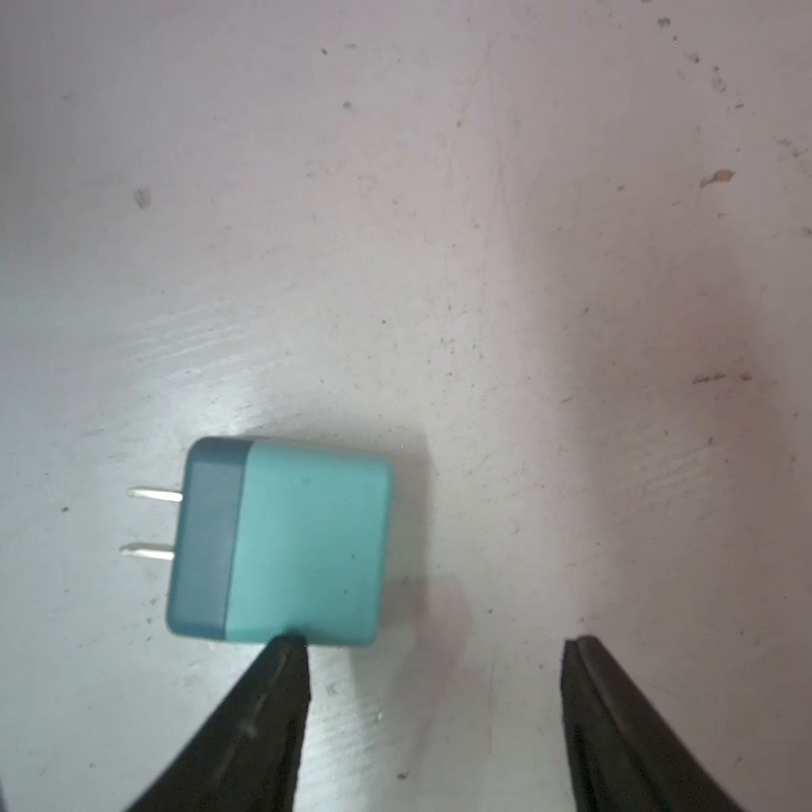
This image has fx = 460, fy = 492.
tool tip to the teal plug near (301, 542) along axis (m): 0.012
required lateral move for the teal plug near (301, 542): left
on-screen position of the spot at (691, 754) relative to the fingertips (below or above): below
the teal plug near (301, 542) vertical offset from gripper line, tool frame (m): up by 0.020
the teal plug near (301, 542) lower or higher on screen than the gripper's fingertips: higher
